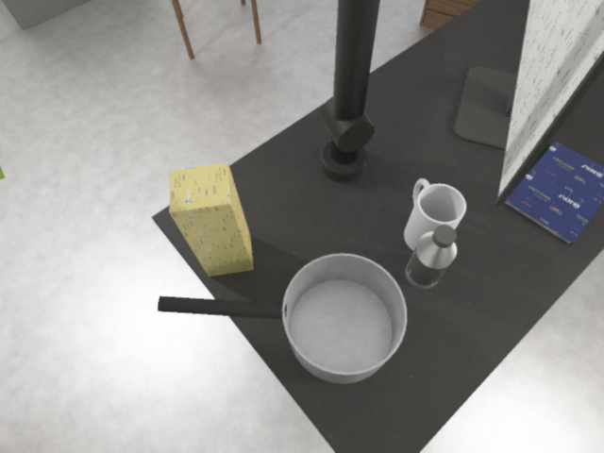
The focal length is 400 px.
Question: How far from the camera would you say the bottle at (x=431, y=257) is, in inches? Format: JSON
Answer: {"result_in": 22.7}

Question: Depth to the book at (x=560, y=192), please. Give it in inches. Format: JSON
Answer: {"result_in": 28.9}

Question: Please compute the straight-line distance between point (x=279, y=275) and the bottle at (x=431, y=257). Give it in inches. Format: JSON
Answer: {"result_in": 9.8}

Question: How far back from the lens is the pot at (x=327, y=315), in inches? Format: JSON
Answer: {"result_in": 25.3}

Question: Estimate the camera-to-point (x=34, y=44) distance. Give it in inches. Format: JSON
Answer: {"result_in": 91.0}

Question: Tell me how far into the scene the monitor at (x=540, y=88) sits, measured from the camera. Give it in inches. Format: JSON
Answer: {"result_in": 23.3}

